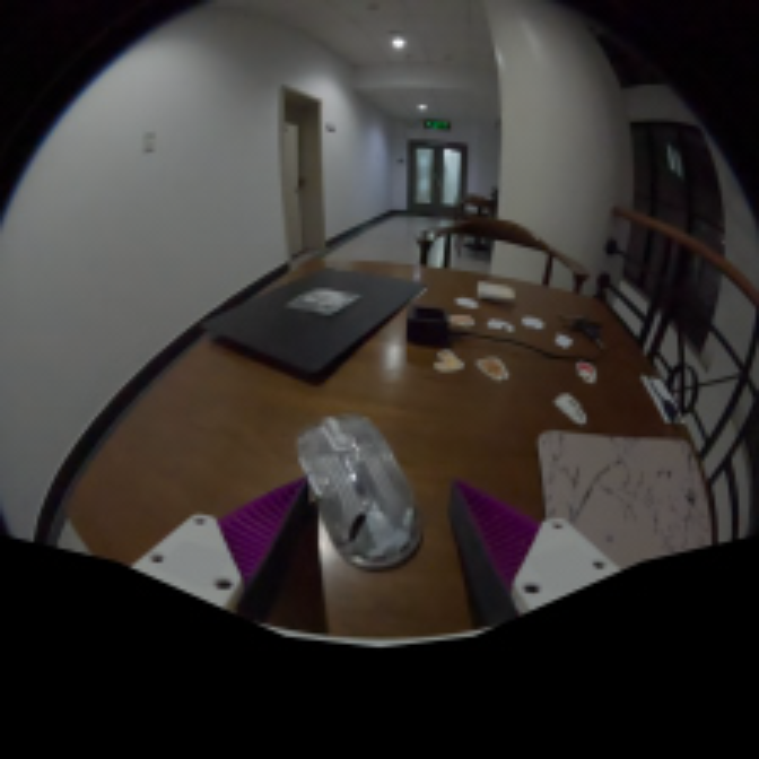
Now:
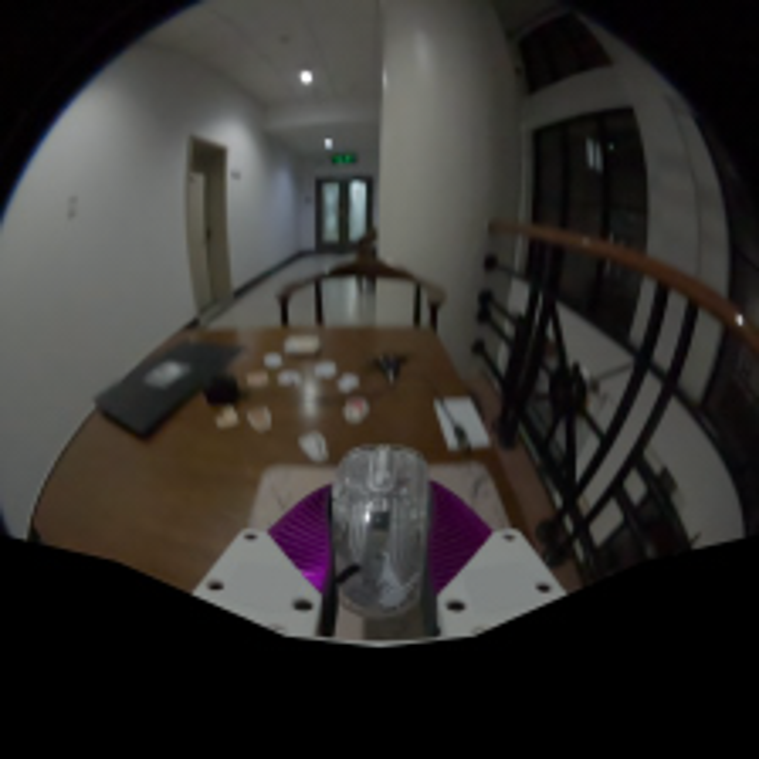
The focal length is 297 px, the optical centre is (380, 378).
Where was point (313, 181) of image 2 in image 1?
[406, 143]
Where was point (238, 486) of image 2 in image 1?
[508, 454]
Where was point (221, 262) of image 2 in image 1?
[315, 212]
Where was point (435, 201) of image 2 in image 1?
[563, 176]
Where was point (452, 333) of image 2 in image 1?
hidden
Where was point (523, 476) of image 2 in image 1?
hidden
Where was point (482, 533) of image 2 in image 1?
on the gripper
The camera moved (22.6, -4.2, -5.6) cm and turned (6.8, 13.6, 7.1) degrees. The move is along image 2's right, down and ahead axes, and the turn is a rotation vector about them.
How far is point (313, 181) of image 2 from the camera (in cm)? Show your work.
Same point in image 1: (406, 143)
Lens distortion: too large to triangulate
Estimated depth ≈ 553.9 cm
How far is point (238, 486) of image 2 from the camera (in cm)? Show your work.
Same point in image 1: (508, 454)
Lens distortion: too large to triangulate
Estimated depth ≈ 30.0 cm
